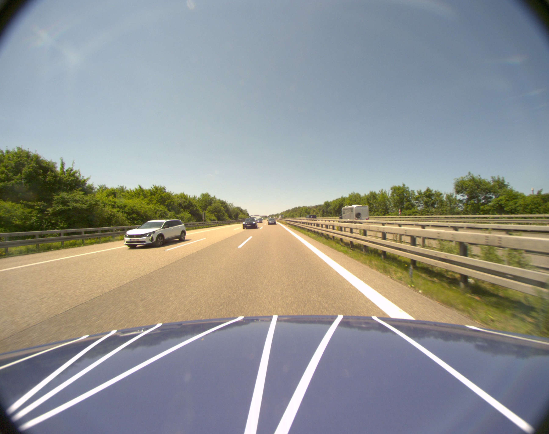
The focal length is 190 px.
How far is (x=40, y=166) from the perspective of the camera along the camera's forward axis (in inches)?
625

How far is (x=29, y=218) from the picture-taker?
14074 millimetres

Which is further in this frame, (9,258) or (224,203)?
(224,203)

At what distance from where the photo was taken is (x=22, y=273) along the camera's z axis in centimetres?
677

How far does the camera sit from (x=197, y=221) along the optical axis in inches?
1598

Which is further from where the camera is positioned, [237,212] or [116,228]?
[237,212]

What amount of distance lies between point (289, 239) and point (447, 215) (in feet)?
78.4

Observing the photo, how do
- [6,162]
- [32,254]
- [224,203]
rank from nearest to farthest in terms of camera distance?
[32,254] < [6,162] < [224,203]

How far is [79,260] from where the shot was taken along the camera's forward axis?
29.1 feet

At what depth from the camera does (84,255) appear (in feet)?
33.3

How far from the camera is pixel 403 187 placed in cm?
3678

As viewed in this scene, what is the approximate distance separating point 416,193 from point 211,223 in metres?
39.0

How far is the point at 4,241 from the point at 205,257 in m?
12.7

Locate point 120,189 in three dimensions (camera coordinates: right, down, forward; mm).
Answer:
(-39427, -7413, 48958)

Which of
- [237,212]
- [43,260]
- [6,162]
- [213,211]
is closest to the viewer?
[43,260]

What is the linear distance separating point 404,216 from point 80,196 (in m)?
42.5

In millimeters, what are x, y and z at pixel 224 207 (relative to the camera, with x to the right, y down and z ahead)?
(-15500, -3412, 58820)

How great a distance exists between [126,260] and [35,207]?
13723mm

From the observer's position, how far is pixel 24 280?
5925 millimetres

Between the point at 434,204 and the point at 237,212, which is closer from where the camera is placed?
the point at 434,204

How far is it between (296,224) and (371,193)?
2829cm

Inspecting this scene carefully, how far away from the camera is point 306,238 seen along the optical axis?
14253 mm

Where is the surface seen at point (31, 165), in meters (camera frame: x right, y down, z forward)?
(-19.38, -4.26, 15.29)
